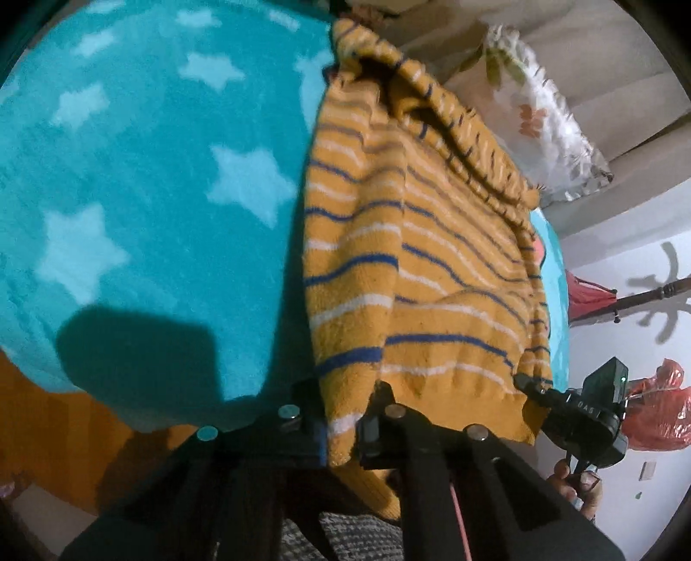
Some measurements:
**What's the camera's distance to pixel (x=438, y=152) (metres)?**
0.254m

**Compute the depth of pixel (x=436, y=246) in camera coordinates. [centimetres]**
20.5cm

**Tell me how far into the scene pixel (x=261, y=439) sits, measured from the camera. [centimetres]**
6.7cm

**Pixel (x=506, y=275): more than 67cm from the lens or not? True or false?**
False

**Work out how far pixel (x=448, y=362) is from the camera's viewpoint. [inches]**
6.5in

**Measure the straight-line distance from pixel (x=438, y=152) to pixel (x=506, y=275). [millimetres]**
165mm

